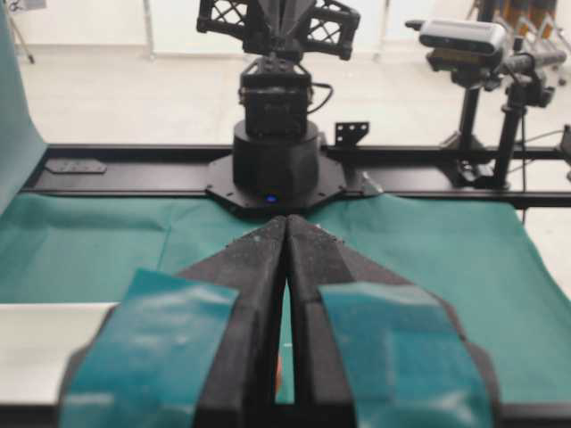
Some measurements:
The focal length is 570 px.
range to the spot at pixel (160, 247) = 0.72 m
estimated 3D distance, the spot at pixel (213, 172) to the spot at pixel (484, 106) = 2.61 m
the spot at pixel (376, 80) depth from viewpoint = 3.52 m
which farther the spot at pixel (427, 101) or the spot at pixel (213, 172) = the spot at pixel (427, 101)
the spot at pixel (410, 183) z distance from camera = 0.88 m
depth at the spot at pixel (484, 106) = 3.10 m
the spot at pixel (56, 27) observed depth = 4.11 m
